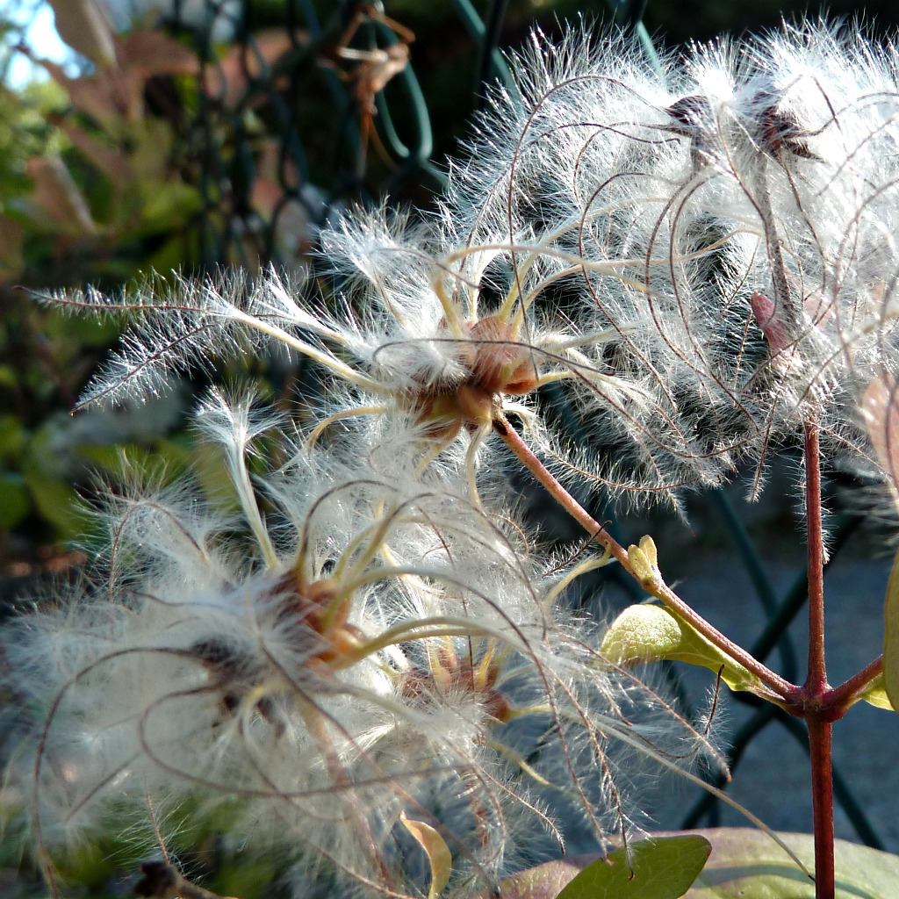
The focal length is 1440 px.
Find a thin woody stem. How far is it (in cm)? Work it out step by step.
Pixel: (654, 588)
Edge pixels: (492, 428), (789, 705)
Size in pixels = √((789 - 492)² + (705 - 428)²) = 406 px
Real size ≈ 3.4 cm
Depth = focal length · real size / size in pixels = 1440 · 3.4 / 406 = 12.1 cm
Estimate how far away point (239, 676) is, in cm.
10.5
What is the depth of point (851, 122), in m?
0.12
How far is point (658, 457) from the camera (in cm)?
13.4
